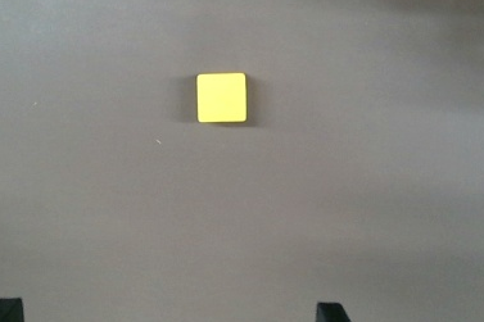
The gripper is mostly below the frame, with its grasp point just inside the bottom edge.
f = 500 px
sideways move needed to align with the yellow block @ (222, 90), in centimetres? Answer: Right: 3.0 centimetres
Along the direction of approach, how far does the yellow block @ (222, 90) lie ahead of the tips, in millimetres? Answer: 354 millimetres
